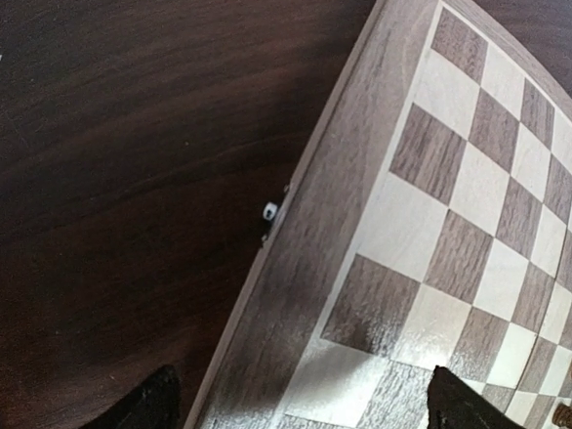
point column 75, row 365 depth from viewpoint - 105 mm
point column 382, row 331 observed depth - 107 mm
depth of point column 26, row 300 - 101 mm
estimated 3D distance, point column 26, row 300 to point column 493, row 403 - 214 mm
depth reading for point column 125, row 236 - 112 mm
